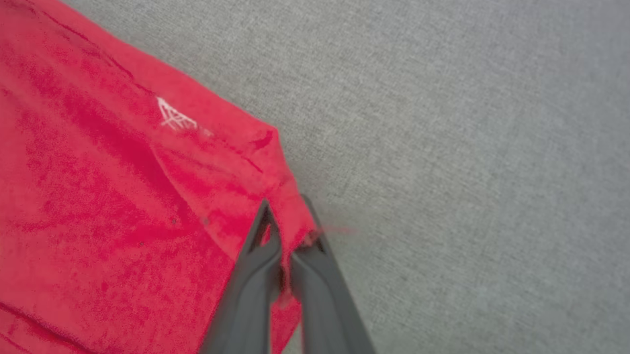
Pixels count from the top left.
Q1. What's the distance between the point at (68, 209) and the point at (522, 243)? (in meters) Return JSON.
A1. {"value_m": 0.235}

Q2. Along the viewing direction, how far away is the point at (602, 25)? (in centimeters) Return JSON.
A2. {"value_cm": 22.8}

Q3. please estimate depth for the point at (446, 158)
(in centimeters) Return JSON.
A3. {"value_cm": 18.2}

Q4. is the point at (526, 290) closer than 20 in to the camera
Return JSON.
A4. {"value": true}

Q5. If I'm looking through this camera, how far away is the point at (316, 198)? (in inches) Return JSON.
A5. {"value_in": 6.6}

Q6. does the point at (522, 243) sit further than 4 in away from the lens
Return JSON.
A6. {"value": true}

